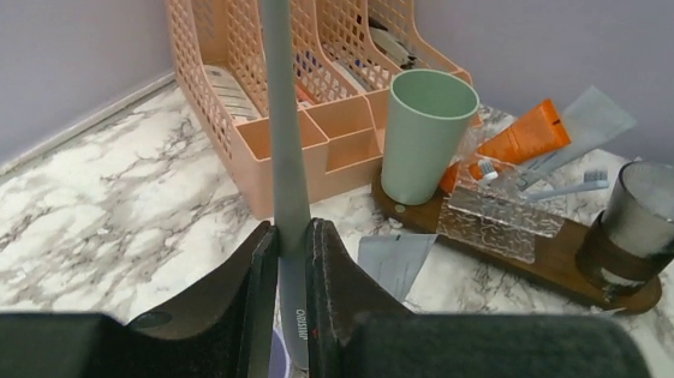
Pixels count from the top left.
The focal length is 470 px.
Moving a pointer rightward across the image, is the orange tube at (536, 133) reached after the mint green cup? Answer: yes
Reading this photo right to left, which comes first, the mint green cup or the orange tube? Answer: the orange tube
